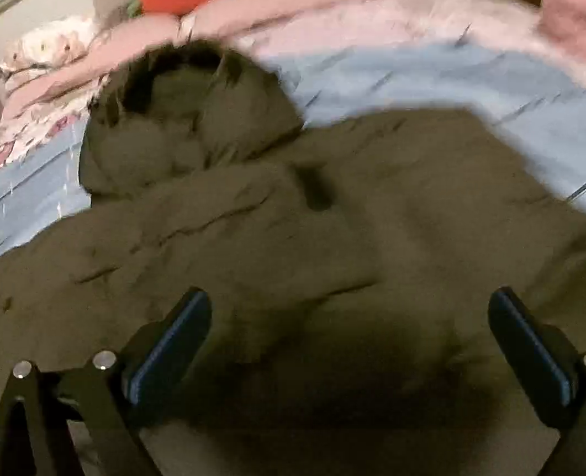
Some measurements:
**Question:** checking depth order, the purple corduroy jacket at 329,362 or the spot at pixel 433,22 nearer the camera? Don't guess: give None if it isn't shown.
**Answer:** None

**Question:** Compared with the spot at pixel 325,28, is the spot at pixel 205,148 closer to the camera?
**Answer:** Yes

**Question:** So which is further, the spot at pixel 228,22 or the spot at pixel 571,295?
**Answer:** The spot at pixel 228,22

